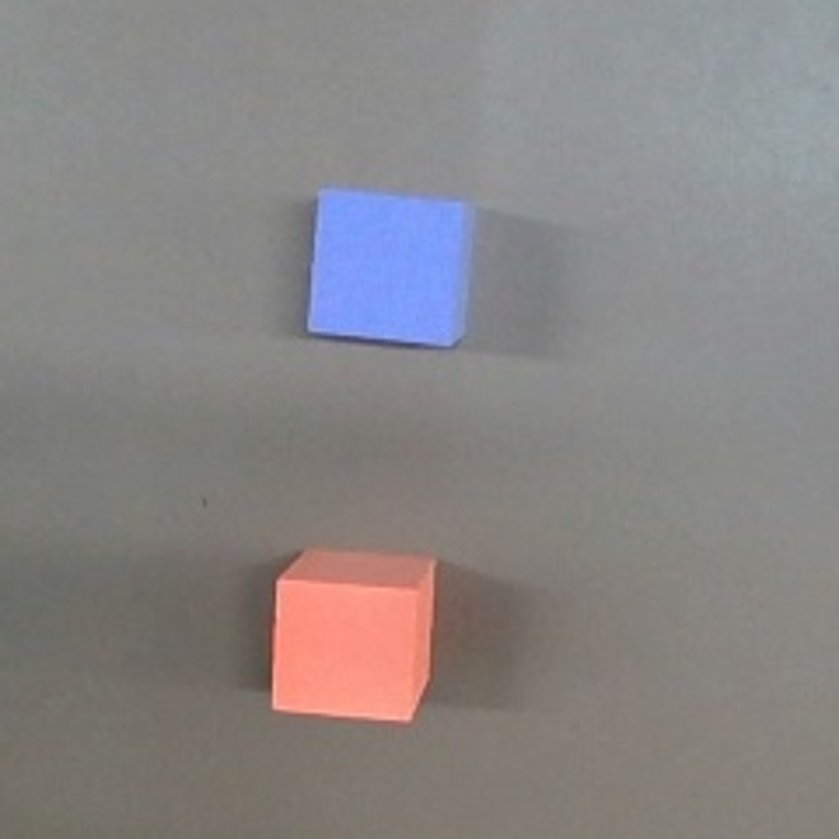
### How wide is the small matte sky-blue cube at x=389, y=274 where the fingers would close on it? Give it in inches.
2.5

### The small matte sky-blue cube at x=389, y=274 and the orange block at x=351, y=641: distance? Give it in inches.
6.3

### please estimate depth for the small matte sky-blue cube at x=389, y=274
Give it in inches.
22.2

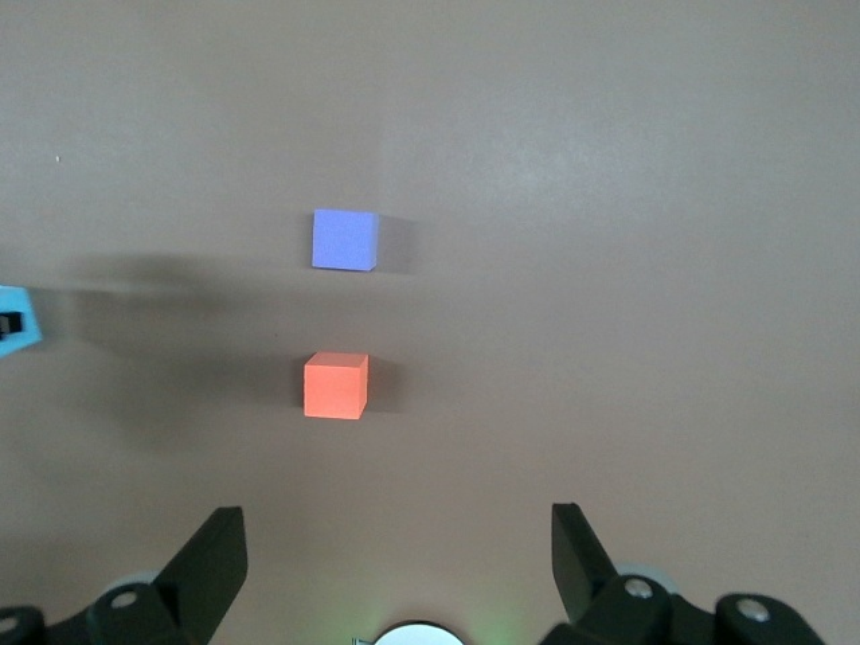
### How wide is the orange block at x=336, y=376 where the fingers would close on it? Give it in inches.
2.7

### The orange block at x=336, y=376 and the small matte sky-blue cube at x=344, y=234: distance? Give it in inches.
6.1

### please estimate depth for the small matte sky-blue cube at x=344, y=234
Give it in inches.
21.2

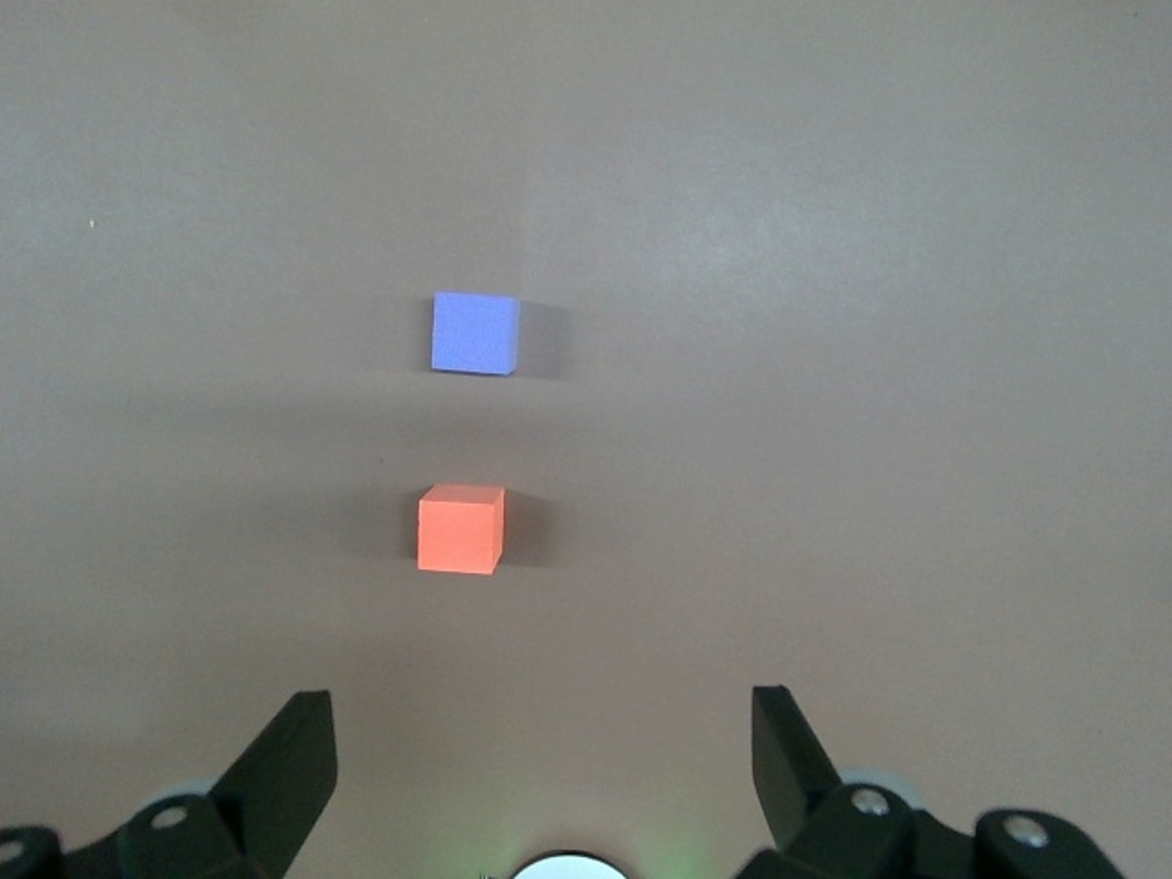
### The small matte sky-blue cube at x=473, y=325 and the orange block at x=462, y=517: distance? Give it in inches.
6.1

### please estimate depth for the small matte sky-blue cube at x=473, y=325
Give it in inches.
21.7

